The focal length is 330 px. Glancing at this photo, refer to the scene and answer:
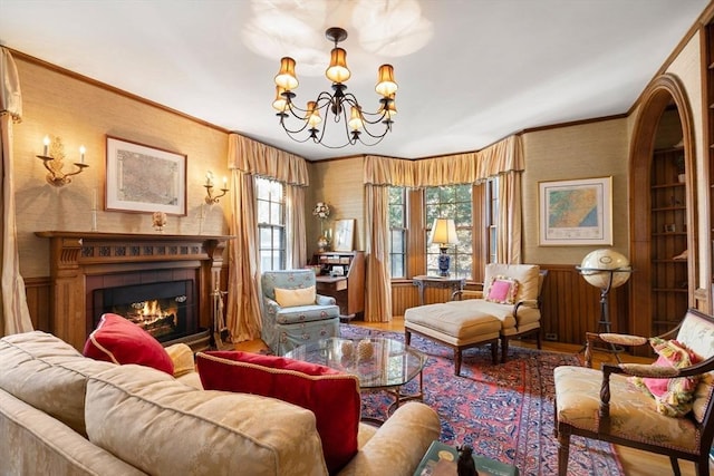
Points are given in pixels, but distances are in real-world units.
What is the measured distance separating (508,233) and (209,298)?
3.77 metres

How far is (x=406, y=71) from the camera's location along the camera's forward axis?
2.75 m

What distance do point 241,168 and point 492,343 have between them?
11.5ft

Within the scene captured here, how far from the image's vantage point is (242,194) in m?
4.21

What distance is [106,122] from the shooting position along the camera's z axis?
9.77 feet

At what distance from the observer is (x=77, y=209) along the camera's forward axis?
2793 millimetres

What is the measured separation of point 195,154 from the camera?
3.79 m

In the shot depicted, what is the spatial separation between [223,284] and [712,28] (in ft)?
15.6

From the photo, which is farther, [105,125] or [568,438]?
[105,125]

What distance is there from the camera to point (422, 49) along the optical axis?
2.43 m

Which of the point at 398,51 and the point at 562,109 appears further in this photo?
the point at 562,109

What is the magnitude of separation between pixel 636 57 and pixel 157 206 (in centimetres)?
441

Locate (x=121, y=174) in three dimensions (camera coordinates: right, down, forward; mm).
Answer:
(-2185, -589, 3086)

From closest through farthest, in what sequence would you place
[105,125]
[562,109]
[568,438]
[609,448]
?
[568,438]
[609,448]
[105,125]
[562,109]

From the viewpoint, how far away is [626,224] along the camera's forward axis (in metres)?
3.68

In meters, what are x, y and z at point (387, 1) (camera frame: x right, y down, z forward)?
(0.18, -1.37, 1.93)

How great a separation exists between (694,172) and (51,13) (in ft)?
14.4

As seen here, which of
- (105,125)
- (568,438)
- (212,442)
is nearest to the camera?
(212,442)

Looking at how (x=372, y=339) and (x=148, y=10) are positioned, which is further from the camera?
(x=372, y=339)

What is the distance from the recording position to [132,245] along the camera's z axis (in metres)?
3.04

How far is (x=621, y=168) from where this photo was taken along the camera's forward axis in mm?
3717

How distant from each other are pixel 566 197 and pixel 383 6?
3173 mm

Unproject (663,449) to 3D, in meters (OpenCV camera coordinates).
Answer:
(1.34, 0.93, 1.46)
